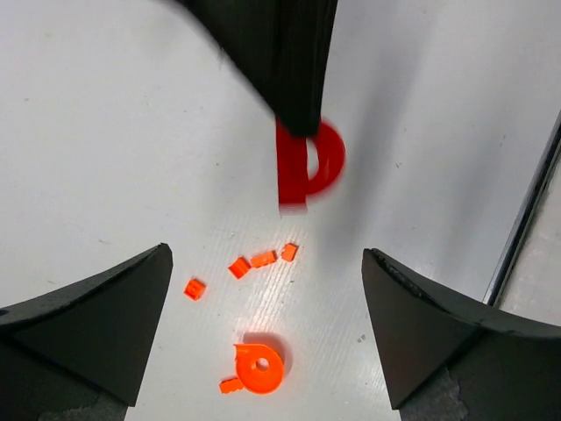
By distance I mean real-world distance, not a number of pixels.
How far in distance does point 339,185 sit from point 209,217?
0.138 m

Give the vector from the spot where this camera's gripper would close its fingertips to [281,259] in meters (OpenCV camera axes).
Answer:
(0.008, 0.028, 0.192)

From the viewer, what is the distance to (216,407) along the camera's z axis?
353 millimetres

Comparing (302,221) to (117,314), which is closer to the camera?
(117,314)

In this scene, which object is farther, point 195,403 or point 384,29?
point 195,403

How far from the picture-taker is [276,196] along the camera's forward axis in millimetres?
344

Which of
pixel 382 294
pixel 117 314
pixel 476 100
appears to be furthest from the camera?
pixel 476 100

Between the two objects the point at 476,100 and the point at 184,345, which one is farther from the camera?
the point at 184,345

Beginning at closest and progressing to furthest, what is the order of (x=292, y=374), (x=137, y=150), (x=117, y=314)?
(x=117, y=314) → (x=292, y=374) → (x=137, y=150)

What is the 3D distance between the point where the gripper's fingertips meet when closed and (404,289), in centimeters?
6.5

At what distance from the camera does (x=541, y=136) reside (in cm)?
29.2

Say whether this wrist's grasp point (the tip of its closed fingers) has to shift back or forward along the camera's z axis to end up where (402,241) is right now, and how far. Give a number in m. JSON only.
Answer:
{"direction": "forward", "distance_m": 0.167}

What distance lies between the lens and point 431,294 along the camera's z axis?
0.304 feet

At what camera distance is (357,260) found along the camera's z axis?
0.325 meters

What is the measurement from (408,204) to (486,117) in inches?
3.99

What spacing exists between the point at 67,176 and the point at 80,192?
0.027 metres

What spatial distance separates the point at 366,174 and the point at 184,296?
226mm

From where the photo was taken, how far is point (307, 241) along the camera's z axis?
0.336 m

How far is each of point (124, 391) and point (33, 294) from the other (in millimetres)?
395

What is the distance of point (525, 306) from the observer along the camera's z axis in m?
0.288

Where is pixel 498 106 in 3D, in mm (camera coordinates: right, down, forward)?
(194, -94, 300)

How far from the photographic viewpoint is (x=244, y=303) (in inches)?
13.74

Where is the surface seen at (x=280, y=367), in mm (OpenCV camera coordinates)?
(1, 145, 321)

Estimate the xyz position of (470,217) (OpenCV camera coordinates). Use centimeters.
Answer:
(17.0, 0.4, 30.3)

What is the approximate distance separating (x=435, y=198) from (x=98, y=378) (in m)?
0.296

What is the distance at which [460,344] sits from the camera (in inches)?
2.74

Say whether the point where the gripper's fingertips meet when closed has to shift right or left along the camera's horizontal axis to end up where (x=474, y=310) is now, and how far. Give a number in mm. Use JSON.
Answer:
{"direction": "right", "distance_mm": 52}
